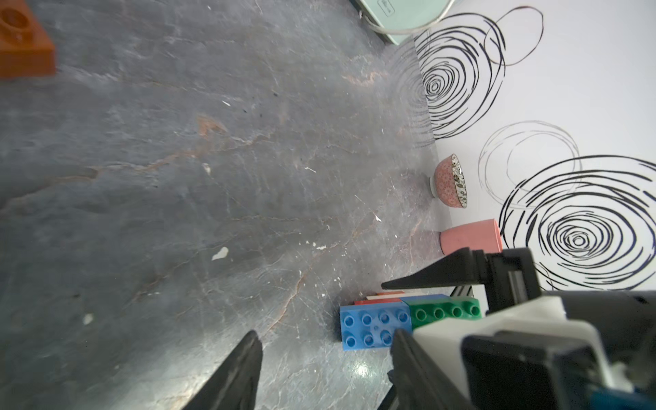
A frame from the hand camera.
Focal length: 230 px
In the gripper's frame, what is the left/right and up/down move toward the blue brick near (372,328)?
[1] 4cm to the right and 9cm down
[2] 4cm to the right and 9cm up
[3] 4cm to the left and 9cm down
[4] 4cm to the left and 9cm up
1
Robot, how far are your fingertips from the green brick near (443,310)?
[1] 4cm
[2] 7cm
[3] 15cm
3
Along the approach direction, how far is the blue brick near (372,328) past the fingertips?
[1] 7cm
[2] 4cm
1
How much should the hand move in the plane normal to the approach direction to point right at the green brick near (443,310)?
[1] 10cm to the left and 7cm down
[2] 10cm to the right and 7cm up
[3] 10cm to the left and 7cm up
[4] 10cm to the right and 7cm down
4
